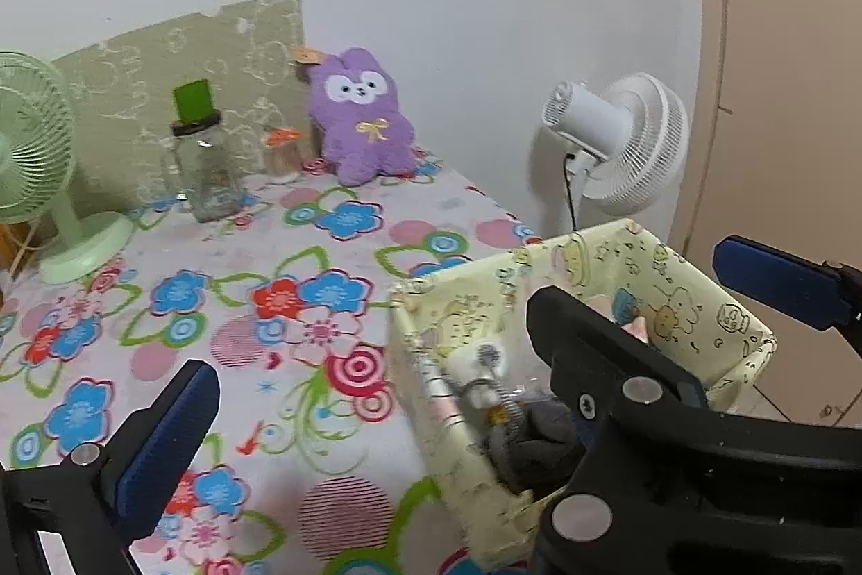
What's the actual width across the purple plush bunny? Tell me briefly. 11.8 centimetres
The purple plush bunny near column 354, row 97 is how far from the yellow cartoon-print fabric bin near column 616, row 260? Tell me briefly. approx 42.9 centimetres
